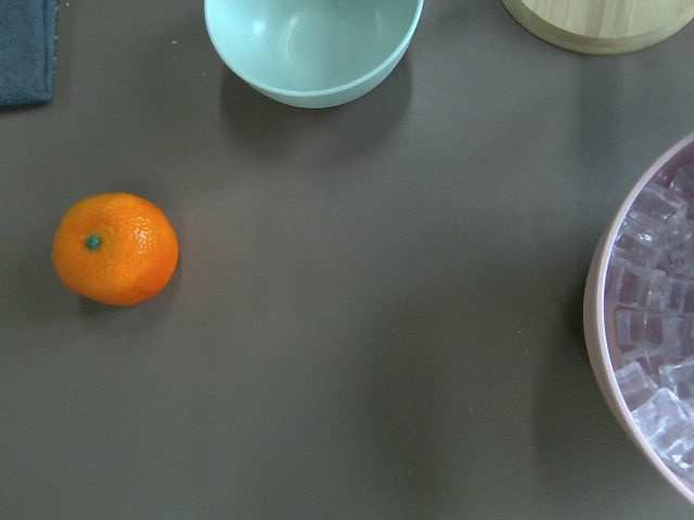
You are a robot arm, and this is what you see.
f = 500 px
How far away does the spot at <153, 465> sit from the point where this was shot?
[A] 18 cm
[B] 58 cm
[C] 10 cm
[D] 33 cm
D
Tell me if the spot at <491, 374> is beyond 20 cm from the camera.
[A] Yes
[B] No
A
depth of the spot at <75, 363>
[A] 100 cm
[B] 58 cm
[C] 34 cm
[D] 172 cm
C
Estimate the distance between the camera and the spot at <370, 104>.
[A] 55 cm
[B] 35 cm
B
Depth of the spot at <482, 92> from the viewer?
[A] 13 cm
[B] 34 cm
[C] 21 cm
B
